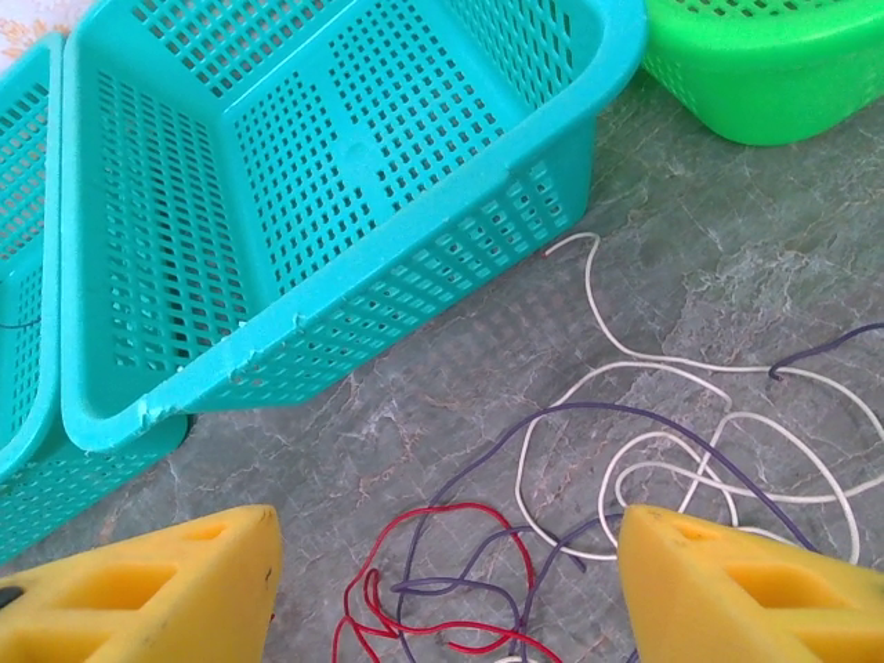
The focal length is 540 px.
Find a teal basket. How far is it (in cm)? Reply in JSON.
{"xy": [299, 173], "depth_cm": 36.8}
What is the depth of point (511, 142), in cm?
16.1
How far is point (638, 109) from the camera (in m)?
0.272
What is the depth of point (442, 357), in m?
0.272
